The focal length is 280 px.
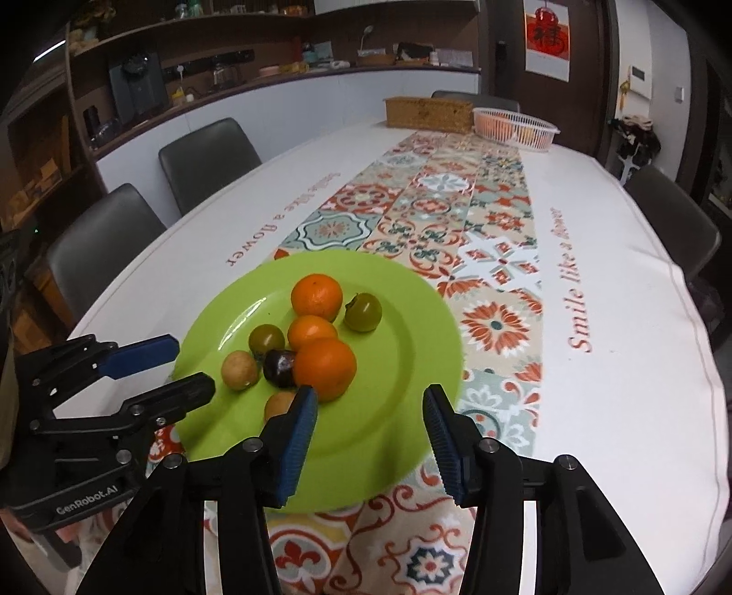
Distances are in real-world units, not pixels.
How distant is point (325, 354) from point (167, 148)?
1.01m

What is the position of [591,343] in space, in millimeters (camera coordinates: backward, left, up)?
(-191, -194, -25)

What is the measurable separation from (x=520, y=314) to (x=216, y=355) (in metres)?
0.26

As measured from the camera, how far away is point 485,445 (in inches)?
3.00

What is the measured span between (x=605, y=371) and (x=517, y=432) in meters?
0.11

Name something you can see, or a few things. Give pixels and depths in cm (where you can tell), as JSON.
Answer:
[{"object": "large orange", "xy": [325, 368], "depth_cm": 15.8}, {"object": "green plate", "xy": [403, 366], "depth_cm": 18.9}, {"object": "white tablecloth", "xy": [617, 320]}, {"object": "tan round fruit", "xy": [239, 370], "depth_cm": 17.7}]

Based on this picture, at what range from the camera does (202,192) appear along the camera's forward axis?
78.9 centimetres

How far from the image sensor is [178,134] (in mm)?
685

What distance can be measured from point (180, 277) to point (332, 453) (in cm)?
30.2

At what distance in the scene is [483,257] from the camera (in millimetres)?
274

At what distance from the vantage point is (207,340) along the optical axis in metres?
0.21

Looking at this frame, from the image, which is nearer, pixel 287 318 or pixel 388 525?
pixel 388 525

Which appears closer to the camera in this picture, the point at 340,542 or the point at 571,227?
the point at 340,542

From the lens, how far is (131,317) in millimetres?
265

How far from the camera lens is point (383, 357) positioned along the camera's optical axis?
198 mm

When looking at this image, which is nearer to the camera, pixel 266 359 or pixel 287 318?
pixel 266 359

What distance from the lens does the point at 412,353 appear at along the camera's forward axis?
0.19 metres

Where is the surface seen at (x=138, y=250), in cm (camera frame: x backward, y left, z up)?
(-58.6, 66.0, 18.4)
